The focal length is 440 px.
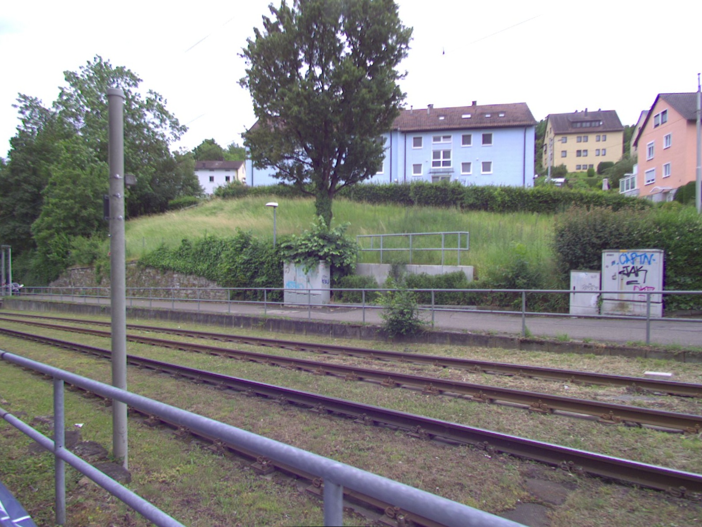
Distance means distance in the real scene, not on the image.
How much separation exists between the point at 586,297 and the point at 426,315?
3.76 m

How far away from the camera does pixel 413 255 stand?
15094mm

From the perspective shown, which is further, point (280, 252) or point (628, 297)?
point (280, 252)

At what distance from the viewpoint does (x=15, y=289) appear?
38.7 meters

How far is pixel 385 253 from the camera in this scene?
15.6 metres

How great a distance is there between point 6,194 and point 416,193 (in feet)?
128

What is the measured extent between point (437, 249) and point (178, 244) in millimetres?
15060

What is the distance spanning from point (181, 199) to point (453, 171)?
2950cm

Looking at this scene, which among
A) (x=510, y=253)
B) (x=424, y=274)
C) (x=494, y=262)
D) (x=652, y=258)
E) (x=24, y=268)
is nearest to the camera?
(x=652, y=258)

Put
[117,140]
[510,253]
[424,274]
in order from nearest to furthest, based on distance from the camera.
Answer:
[117,140], [510,253], [424,274]

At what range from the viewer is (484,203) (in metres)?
32.4

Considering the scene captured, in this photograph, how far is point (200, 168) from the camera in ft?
222

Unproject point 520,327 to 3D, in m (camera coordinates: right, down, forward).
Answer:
(3.40, 1.26, 8.96)

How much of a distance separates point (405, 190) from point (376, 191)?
100 inches

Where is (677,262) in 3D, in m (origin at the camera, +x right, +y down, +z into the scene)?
(6.95, -0.01, 9.64)

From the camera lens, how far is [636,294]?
9.74m

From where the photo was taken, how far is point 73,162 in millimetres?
37096

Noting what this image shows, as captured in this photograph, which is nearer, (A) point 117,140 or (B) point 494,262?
(A) point 117,140

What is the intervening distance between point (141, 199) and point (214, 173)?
744 inches

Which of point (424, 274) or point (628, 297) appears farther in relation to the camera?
point (424, 274)

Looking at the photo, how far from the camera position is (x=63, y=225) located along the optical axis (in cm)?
3706

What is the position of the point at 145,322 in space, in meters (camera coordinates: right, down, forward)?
(-7.39, 2.06, 15.47)

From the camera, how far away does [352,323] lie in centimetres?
1127
